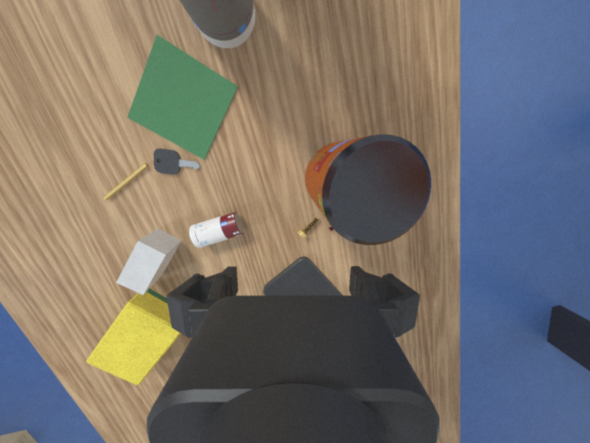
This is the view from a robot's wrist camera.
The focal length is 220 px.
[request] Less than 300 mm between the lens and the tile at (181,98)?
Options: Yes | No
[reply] Yes
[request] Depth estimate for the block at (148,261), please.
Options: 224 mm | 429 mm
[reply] 224 mm
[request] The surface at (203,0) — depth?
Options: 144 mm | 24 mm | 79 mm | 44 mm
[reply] 144 mm
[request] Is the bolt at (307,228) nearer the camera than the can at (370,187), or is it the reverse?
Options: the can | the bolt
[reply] the can
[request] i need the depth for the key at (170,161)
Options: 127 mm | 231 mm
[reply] 231 mm
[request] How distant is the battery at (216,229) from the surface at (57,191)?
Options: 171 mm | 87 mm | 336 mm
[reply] 171 mm
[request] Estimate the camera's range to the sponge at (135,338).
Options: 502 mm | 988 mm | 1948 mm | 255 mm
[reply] 255 mm
